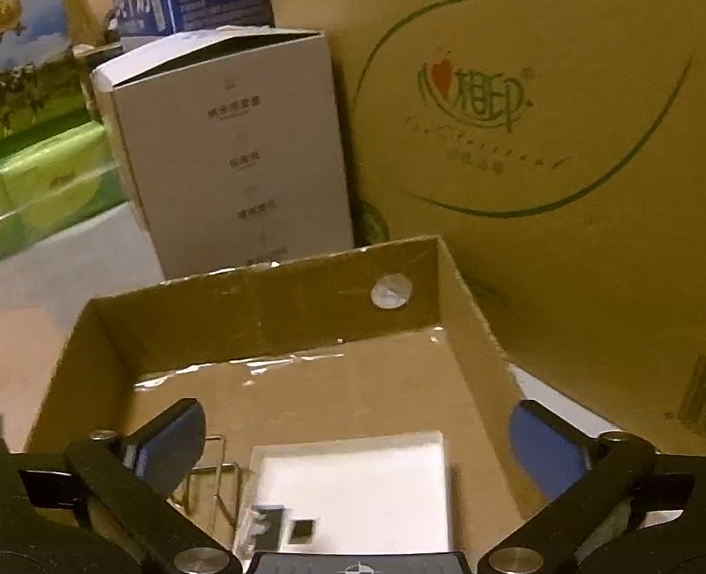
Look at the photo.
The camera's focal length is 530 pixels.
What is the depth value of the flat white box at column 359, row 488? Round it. approximately 9 inches
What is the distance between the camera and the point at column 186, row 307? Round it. approximately 12 inches
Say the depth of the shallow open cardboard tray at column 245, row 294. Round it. approximately 12 inches
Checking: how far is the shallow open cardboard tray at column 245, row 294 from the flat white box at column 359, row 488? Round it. approximately 5 inches
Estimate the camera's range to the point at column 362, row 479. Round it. approximately 9 inches
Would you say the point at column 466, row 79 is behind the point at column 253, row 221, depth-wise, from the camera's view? no
